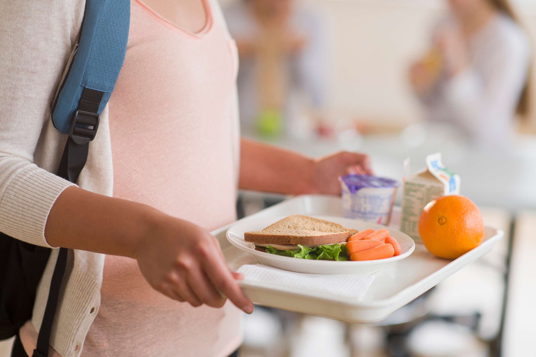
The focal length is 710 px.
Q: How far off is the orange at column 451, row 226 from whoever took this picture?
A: 83.7 cm
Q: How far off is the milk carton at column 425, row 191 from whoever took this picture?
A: 93.1 cm
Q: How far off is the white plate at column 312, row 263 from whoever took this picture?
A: 76.8 cm
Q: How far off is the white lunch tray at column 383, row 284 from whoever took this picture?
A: 77.3 cm
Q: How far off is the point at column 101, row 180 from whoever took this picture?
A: 80.0 cm
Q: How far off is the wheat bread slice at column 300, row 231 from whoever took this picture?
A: 83.2 cm
